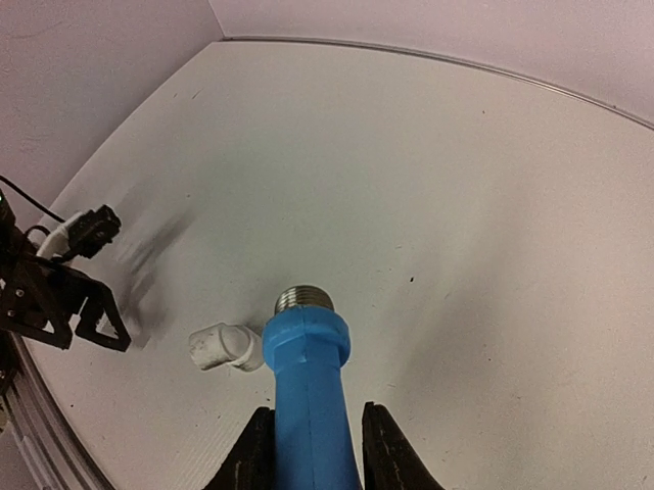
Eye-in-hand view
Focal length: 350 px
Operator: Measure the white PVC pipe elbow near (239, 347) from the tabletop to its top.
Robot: 5.1 cm
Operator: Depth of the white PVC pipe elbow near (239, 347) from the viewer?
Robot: 28.2 cm
